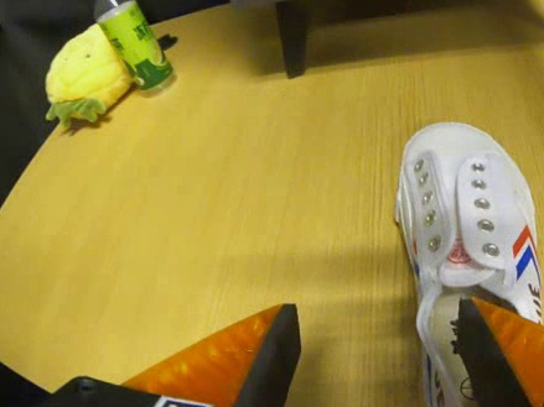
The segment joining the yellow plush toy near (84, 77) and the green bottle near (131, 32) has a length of 0.11 metres.
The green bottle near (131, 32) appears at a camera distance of 0.46 metres.
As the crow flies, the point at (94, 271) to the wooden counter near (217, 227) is 0.15 metres.
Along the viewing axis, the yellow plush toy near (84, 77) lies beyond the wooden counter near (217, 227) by 0.13 metres.
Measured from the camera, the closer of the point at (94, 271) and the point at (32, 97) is the point at (94, 271).
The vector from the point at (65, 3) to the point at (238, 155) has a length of 0.64 metres.
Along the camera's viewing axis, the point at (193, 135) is 0.47 metres out.
